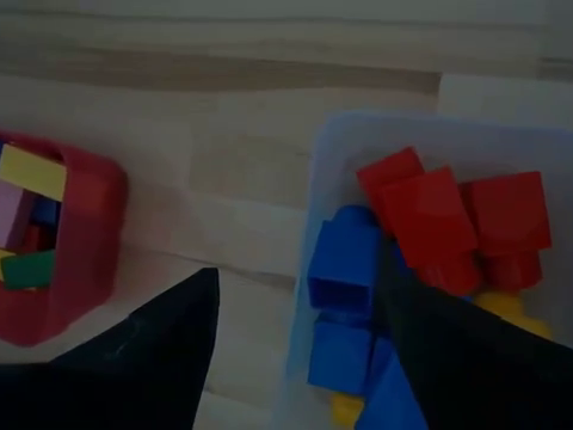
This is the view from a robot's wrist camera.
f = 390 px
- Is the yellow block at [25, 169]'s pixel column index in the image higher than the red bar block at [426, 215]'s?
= no
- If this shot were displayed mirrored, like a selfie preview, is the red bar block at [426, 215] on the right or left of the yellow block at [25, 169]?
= left
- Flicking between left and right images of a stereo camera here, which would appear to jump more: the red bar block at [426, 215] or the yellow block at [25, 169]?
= the red bar block
